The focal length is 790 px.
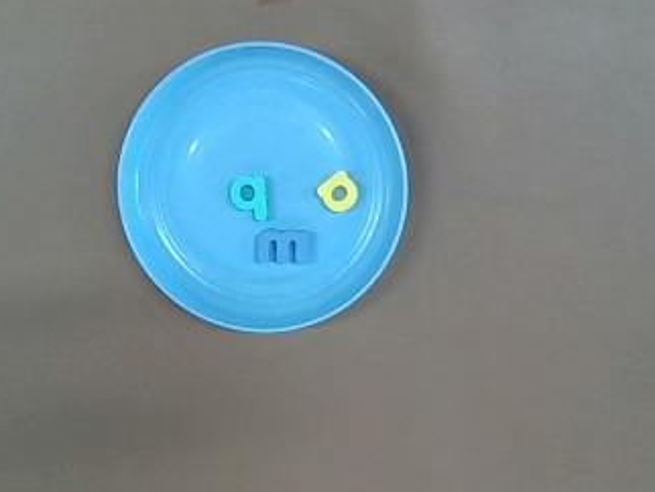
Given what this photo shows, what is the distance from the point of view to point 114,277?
1.877ft

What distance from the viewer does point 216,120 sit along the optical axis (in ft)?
1.803

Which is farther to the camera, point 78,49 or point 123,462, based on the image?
point 123,462

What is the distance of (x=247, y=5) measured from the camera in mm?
544

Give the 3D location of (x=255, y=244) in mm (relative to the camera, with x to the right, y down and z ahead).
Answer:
(-51, -1, 562)

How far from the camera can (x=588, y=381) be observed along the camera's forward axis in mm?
576

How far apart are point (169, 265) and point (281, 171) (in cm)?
10.3

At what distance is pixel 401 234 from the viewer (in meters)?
0.541

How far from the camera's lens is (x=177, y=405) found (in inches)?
23.02

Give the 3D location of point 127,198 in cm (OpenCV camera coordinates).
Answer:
(-13.8, -3.3, 54.2)

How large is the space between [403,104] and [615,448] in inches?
11.74

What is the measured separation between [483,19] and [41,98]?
312mm

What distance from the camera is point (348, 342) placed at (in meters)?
0.575

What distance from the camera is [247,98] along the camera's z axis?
21.54 inches

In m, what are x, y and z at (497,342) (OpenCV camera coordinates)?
(0.124, 0.070, 0.573)

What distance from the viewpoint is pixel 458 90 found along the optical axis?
54.9 cm

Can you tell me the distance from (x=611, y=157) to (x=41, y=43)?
406 mm

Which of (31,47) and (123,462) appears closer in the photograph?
(31,47)

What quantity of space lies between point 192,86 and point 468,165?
19.9 cm

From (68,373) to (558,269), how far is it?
0.367 meters
